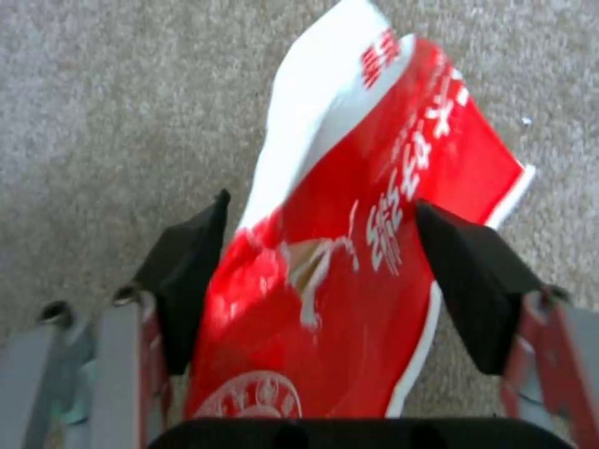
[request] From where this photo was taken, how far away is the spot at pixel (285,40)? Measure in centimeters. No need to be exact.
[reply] 19
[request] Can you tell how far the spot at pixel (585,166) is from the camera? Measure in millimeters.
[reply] 148
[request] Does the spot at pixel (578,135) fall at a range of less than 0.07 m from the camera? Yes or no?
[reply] No
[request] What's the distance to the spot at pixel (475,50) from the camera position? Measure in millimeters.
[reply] 166
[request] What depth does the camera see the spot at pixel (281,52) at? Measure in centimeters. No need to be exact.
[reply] 18
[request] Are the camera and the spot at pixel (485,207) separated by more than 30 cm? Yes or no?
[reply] No
